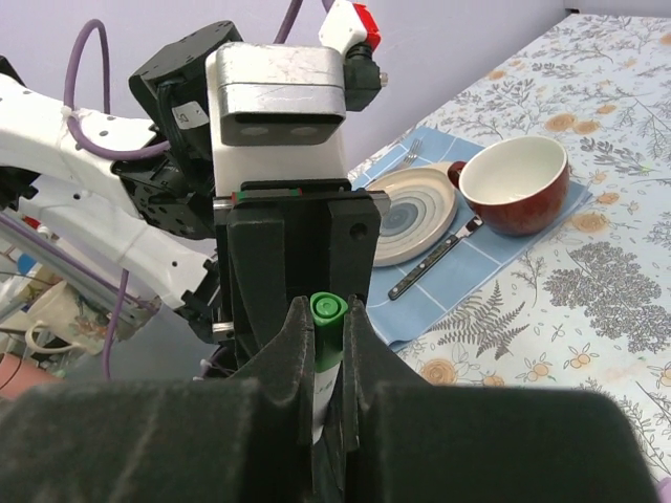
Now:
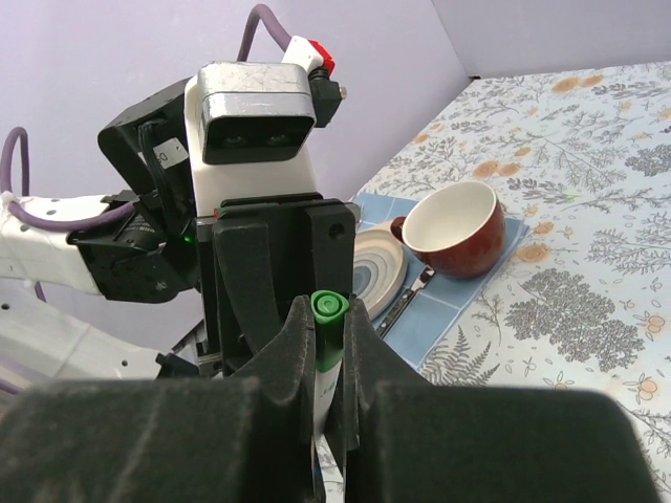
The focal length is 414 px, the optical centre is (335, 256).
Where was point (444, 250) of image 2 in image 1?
[498, 206]
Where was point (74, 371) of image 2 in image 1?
[132, 263]
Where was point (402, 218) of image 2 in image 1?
[461, 163]
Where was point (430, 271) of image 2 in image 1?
[478, 221]
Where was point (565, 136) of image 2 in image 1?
[660, 99]
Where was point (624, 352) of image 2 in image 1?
[657, 338]
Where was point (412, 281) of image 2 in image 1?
[458, 227]
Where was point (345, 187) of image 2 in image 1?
[406, 115]
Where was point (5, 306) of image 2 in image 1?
[76, 196]
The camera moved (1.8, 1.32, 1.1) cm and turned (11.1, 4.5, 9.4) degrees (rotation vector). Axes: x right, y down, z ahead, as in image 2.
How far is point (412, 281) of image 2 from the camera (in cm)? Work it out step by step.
Match in image 1: (458, 227)
Lens distortion: small
Without the rotation = (458, 227) rotated by (-11.1, -4.5, -9.4) degrees = (424, 290)
Disparity in x = 424 − 412 = 12 px
Pixels from centre = 424 − 335 = 89 px
Depth = (focal length × move right − pixels from centre × move ahead) ÷ disparity = (414 × 1.8 − 89 × 1.1) ÷ 12 = (745.2 − 97.9) ÷ 12 = 647.3 ÷ 12 = 53.9 cm
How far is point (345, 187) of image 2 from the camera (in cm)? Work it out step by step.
Match in image 1: (406, 115)
Lens distortion: small
Without the rotation = (406, 115) rotated by (-11.1, -4.5, -9.4) degrees = (354, 194)
Disparity in x = 354 − 345 = 9 px, too small to triangulate
Depth by eye ≈ 83.9 cm
